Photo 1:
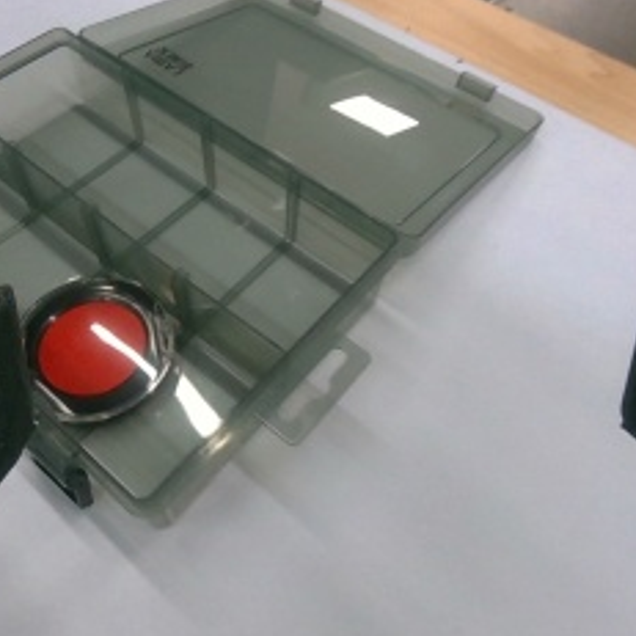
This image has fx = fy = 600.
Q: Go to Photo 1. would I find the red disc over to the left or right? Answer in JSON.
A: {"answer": "left"}
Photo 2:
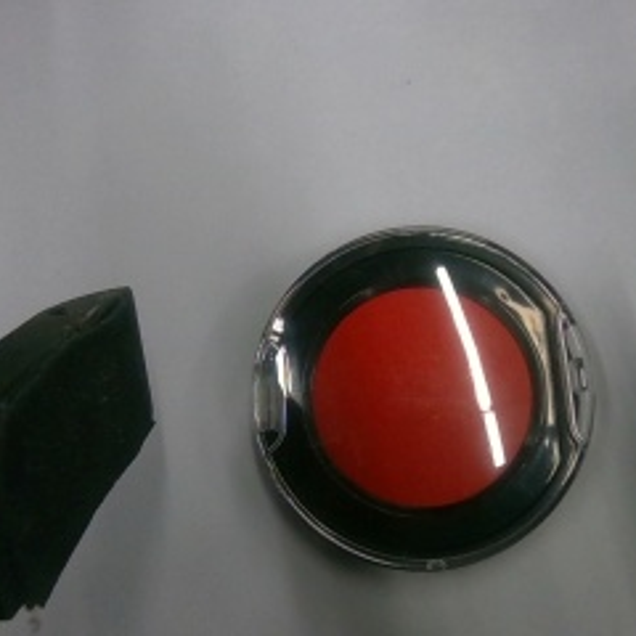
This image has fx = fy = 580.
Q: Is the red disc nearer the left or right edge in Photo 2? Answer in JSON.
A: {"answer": "right"}
